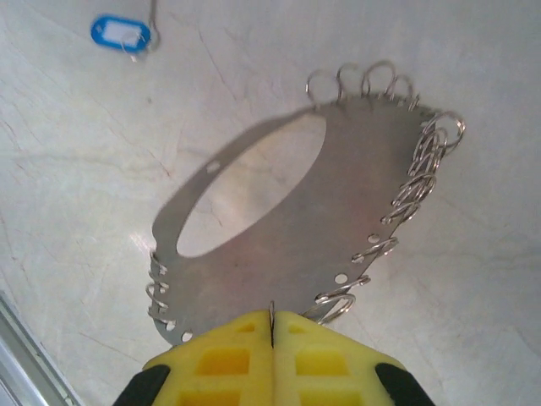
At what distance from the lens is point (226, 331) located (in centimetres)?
7.7

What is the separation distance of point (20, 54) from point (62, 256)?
16.0 cm

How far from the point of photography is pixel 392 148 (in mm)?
200

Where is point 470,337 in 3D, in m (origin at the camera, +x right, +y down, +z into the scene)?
(0.115, 0.075, 0.186)

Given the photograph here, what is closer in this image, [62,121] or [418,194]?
[418,194]

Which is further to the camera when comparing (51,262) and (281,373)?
(51,262)

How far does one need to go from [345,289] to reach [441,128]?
113 mm

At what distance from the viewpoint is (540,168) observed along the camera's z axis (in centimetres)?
18.7

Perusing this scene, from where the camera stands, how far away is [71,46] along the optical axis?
246 millimetres

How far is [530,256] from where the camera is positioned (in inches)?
7.25

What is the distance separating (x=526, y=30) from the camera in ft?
0.64

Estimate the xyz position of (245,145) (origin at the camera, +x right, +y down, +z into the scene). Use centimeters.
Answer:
(-1.4, -3.8, 21.7)

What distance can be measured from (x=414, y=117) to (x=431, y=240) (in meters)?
0.07

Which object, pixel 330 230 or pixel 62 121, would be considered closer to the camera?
pixel 330 230

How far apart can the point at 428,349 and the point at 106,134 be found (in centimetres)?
25.1

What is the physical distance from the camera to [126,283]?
22.4 centimetres

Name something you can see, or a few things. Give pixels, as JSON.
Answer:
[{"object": "keyring", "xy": [418, 186]}]

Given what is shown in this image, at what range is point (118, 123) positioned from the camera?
235 mm
